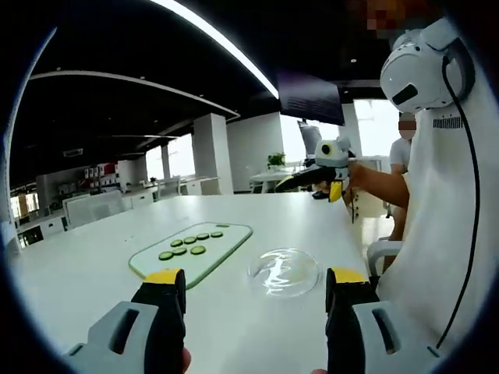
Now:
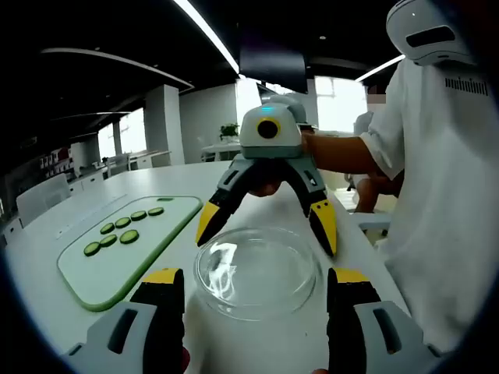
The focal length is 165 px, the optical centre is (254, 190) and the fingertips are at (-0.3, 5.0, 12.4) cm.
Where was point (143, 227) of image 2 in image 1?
[208, 244]
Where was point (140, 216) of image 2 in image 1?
[204, 237]
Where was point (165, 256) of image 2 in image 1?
[226, 264]
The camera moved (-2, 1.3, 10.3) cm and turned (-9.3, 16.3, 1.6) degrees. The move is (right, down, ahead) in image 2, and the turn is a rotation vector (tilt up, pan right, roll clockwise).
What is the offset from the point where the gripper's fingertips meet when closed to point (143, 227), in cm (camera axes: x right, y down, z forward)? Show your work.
In image 1: (208, 244)
Lens distortion: too large to triangulate
Estimated depth ≈ 21.1 cm
Right of the camera ≈ -17.4 cm
Down from the camera ≈ 5.8 cm
From the fingertips = (right, down, depth) - fingertips = (-17.4, 5.8, 21.1) - (-0.3, 5.0, 12.4) = (-17.1, 0.8, 8.7) cm
Is that point where the fingertips would close? no
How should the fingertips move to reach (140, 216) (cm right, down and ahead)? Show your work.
In image 1: (204, 237)
Lens distortion: too large to triangulate
Estimated depth ≈ 23.6 cm
Right of the camera ≈ -19.9 cm
Down from the camera ≈ 4.5 cm
From the fingertips = (right, down, depth) - fingertips = (-19.9, 4.5, 23.6) - (-0.3, 5.0, 12.4) = (-19.6, -0.5, 11.2) cm
Is that point where the fingertips would close? no
